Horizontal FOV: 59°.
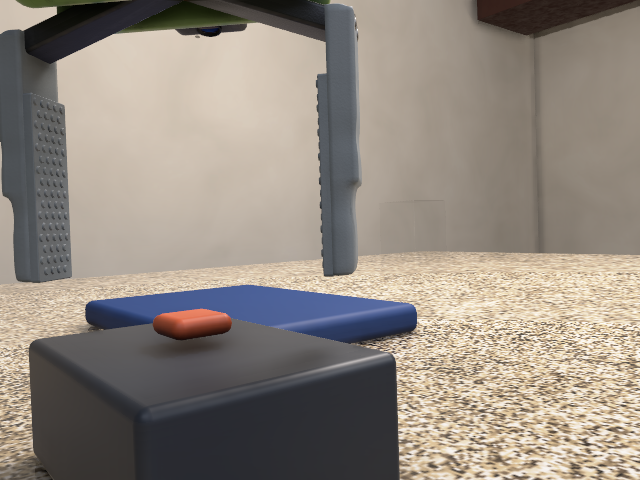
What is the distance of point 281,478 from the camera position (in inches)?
6.33

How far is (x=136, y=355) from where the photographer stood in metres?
0.199

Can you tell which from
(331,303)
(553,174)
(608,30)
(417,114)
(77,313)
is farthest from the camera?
(553,174)

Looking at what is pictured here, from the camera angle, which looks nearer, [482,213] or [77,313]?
[77,313]

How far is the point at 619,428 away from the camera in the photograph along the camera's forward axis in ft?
0.816

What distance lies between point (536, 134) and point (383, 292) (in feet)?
8.177

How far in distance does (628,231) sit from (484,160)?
0.728 meters

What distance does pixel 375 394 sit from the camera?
0.183m

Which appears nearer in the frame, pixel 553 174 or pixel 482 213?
pixel 482 213

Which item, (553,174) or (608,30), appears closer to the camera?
(608,30)

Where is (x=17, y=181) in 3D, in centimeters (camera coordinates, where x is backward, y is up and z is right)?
(-20.8, 2.1, -11.1)

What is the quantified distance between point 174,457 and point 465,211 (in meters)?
2.559

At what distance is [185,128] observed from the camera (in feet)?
5.752

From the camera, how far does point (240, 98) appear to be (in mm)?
1873

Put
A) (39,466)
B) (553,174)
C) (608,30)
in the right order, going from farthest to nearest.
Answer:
(553,174)
(608,30)
(39,466)

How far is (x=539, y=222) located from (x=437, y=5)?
1226 millimetres

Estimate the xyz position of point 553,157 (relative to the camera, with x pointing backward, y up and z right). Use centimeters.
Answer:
(-288.2, 42.0, 118.8)

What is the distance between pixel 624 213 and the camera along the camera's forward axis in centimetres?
261.9

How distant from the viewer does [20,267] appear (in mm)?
209

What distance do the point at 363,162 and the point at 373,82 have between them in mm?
326

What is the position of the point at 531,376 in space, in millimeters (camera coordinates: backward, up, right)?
(-336, -81, 125)

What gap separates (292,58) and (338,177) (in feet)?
6.283

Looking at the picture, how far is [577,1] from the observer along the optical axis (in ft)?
7.981
